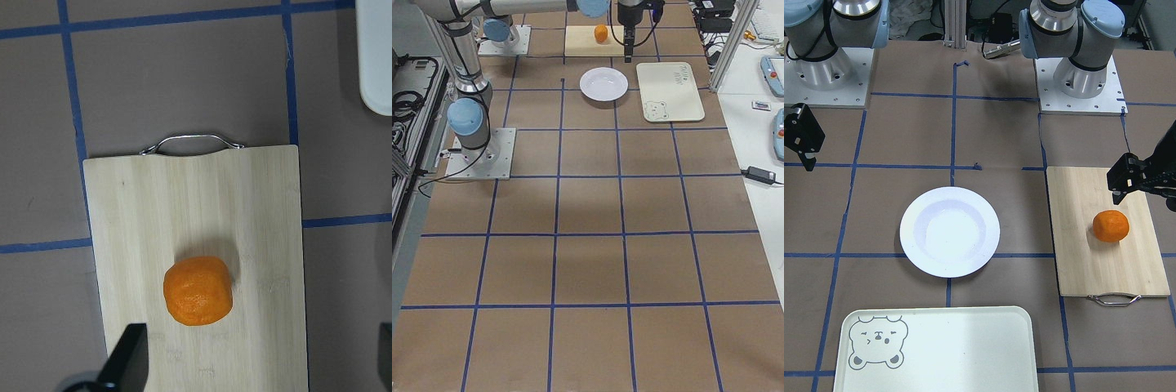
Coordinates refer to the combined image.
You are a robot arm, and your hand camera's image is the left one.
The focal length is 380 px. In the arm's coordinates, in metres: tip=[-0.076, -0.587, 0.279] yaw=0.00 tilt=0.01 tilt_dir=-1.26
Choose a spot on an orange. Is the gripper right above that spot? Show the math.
Orange: at (198, 291)
Where the gripper would land: (242, 217)
Error right in the image ≈ -0.046 m
Error up in the image ≈ -0.062 m
Image right, in the arm's axes = (cos(yaw), sin(yaw)) = (cos(0.00), sin(0.00)) = (1.000, 0.000)
Image up, in the arm's axes = (-sin(yaw), cos(yaw)) = (0.000, 1.000)
Move = error right * image right + error up * image up = -0.046 * (1.000, 0.000) + (-0.062) * (0.000, 1.000) = (-0.046, -0.062) m
New position = tip + move = (-0.076, -0.587) + (-0.046, -0.062) = (-0.122, -0.649) m
Length of the move = sqrt((-0.046)^2 + (-0.062)^2) = 0.077 m
Lined up (within 0.02 m)? 0.077 >= 0.02, so no
